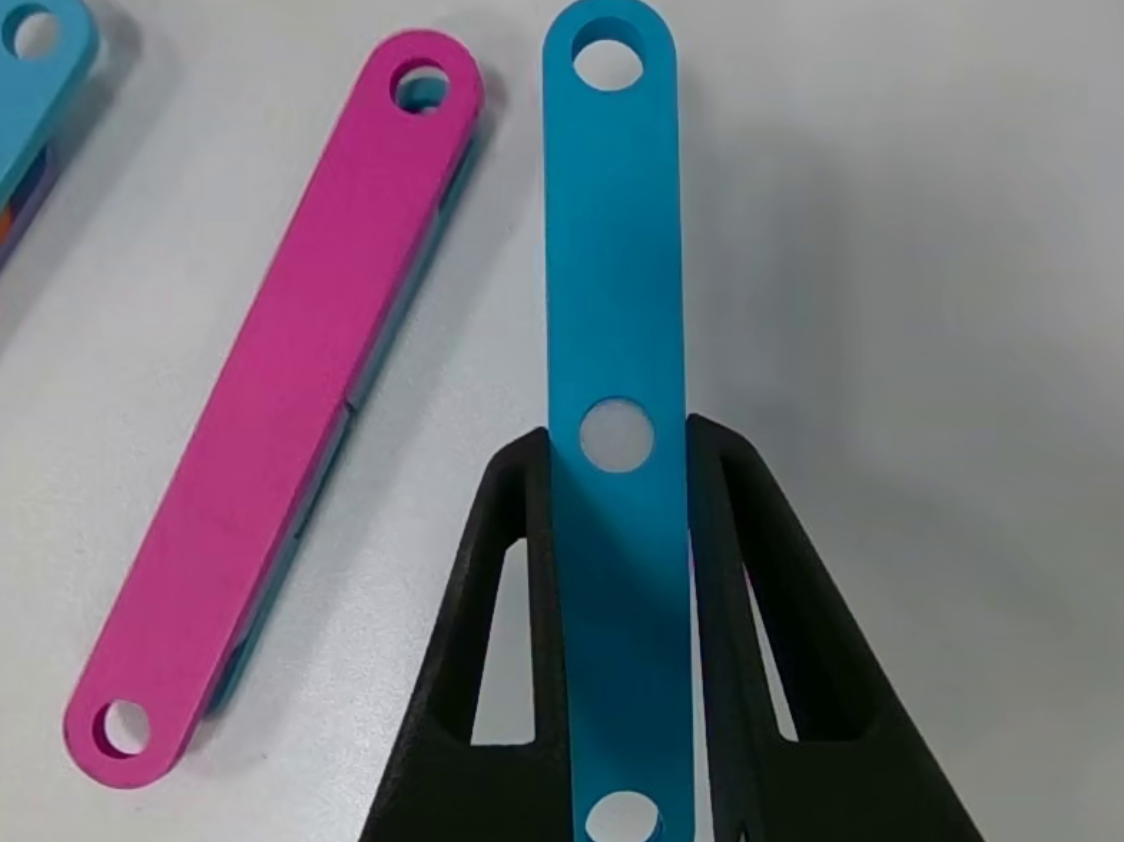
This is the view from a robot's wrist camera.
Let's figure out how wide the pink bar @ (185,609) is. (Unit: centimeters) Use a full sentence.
In reality, the pink bar @ (185,609) is 2.0 cm wide.

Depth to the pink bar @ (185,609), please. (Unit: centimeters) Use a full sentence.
The estimated depth of the pink bar @ (185,609) from the camera is 14.8 cm.

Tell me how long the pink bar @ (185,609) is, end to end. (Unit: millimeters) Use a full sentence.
Measured end to end, the pink bar @ (185,609) is approximately 130 mm.

